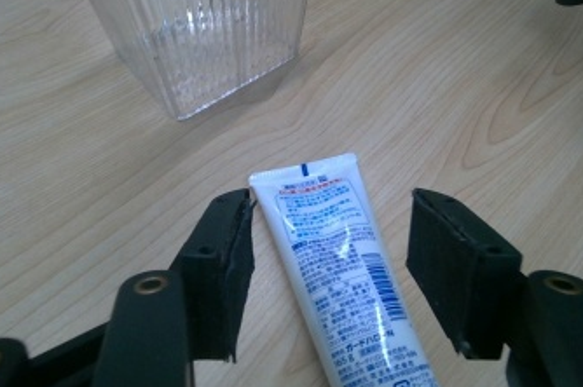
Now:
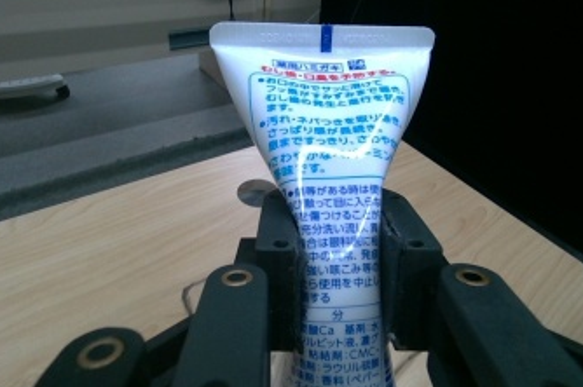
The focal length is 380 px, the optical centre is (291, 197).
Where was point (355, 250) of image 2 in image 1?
moved
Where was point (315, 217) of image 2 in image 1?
moved
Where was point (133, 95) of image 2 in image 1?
out of view
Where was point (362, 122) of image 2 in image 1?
moved
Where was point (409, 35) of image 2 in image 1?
moved
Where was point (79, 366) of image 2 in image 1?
on the gripper
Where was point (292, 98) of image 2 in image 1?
moved
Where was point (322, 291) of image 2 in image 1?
moved
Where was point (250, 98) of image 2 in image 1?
moved
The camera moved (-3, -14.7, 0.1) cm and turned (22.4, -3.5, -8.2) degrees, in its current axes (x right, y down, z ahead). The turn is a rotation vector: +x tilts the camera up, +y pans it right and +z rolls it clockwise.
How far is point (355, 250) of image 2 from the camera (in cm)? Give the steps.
In image 1: it moved, so can't triangulate
Depth ≈ 8.8 cm
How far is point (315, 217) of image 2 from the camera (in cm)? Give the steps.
In image 1: it moved, so can't triangulate
Depth ≈ 8.9 cm
